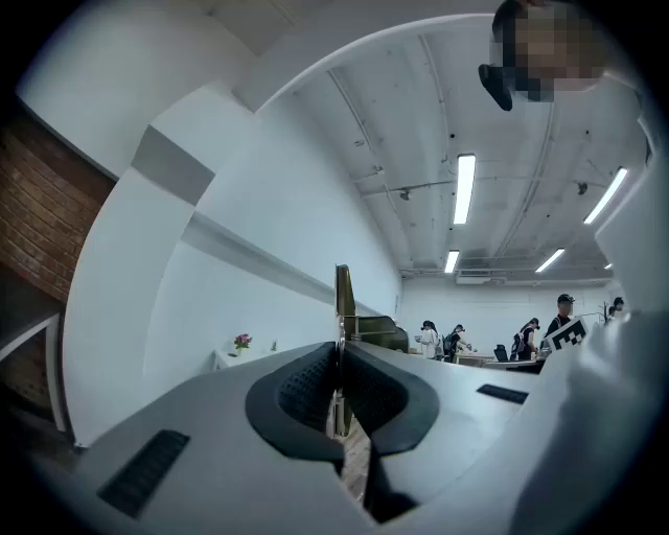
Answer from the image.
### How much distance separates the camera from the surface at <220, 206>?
About 0.78 metres.

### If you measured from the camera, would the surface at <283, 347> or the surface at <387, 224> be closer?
Pretty sure it's the surface at <283, 347>.

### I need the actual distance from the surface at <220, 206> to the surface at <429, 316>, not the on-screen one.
Somewhere around 5.24 metres.

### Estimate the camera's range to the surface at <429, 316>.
The camera is 4.20 metres from the surface at <429, 316>.

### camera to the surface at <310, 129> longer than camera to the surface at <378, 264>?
No

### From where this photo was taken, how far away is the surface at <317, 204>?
1.52 metres, roughly.

